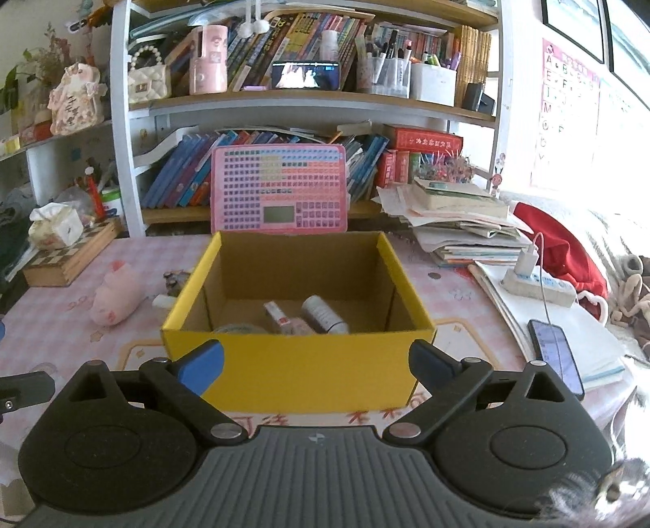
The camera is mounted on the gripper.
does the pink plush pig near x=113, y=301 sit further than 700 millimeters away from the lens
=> No
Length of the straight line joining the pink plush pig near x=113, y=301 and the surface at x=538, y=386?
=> Around 480 millimeters
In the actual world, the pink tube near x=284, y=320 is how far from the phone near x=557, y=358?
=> Around 408 millimeters
